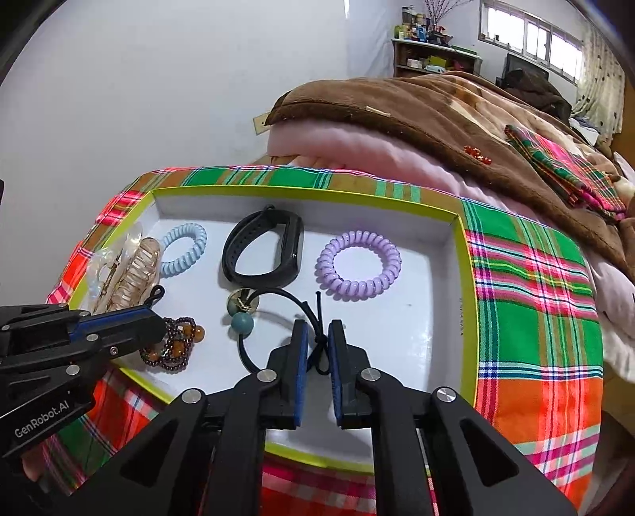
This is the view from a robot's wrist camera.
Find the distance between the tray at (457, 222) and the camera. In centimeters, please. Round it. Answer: 14 cm
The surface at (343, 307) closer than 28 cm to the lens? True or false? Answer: True
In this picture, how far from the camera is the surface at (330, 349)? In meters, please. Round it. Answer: 0.10 m
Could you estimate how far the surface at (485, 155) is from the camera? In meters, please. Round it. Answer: 0.32 m
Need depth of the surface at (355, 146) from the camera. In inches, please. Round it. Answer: 13 in
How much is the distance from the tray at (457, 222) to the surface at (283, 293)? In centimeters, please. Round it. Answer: 12 cm
